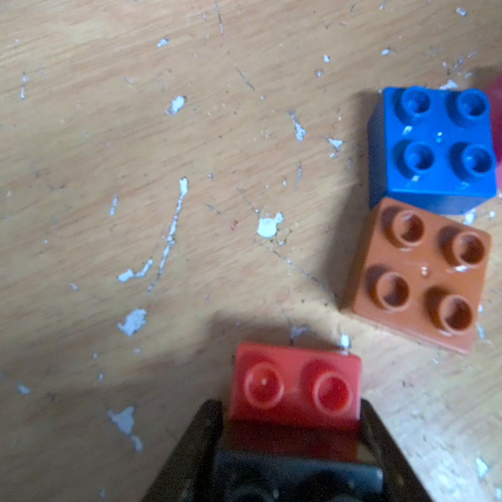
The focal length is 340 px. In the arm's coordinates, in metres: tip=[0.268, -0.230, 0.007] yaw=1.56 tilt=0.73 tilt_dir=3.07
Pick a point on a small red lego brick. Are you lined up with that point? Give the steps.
Small red lego brick: pixel (293, 387)
Spot straight below the gripper: (279, 415)
Gap right in the image ≈ 0.002 m
Gap up in the image ≈ 0.009 m
Image right, in the arm's axes = (cos(yaw), sin(yaw)) = (cos(1.56), sin(1.56)) = (0.011, 1.000)
Image up, in the arm's axes = (-sin(yaw), cos(yaw)) = (-1.000, 0.011)
Move = gap right × image right + gap up × image up = 0.002 × (0.011, 1.000) + 0.009 × (-1.000, 0.011) = (-0.009, 0.002) m
Target = tip + move = (0.268, -0.230) + (-0.009, 0.002) = (0.259, -0.228) m
Length of the move = √((-0.009)² + 0.002²) = 0.009 m
Lined up (within 0.02 m)? 0.009 < 0.02, so yes
